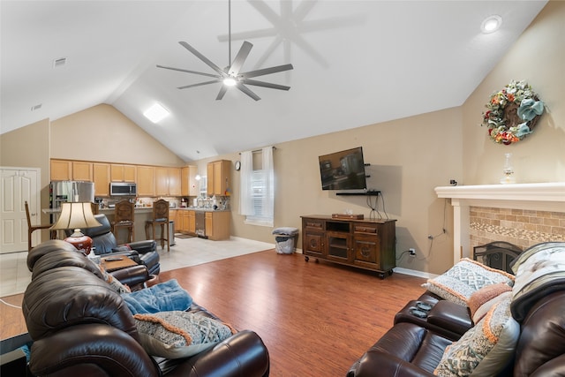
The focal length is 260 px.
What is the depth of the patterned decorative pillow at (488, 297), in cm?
161.7
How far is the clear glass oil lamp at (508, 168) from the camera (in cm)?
305.2
